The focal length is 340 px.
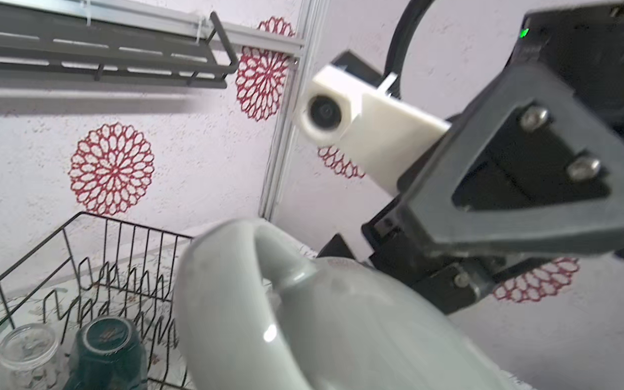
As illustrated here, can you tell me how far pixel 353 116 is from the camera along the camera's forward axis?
194 mm

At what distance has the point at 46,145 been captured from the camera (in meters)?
0.438

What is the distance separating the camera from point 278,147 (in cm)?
92.4

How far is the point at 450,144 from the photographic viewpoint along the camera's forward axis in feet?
0.405

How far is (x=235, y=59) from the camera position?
0.565 metres

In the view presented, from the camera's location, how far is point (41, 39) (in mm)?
337

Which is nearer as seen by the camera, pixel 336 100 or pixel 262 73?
pixel 336 100

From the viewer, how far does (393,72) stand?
19.6 centimetres

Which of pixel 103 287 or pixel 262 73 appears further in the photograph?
pixel 262 73

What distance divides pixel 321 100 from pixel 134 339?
0.268 metres

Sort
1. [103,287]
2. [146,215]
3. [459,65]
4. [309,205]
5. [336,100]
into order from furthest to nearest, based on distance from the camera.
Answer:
[309,205]
[459,65]
[146,215]
[103,287]
[336,100]

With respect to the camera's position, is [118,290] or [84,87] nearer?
[84,87]

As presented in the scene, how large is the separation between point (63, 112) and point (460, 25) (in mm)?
675

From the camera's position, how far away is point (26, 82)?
0.395 metres

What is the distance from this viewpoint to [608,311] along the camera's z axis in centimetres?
63.5

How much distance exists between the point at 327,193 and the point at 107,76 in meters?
0.594

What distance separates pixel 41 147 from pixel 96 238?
0.616 ft

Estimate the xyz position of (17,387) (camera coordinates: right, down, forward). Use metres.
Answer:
(-0.289, 0.179, 0.260)

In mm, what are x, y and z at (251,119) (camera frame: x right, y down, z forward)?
(-149, -165, 798)

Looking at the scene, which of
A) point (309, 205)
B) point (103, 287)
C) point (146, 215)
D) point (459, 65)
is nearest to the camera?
point (103, 287)

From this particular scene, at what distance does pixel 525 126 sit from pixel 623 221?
43 millimetres

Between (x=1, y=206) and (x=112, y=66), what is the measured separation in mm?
258

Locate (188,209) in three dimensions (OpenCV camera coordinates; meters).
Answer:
(-0.282, 0.028, 0.725)
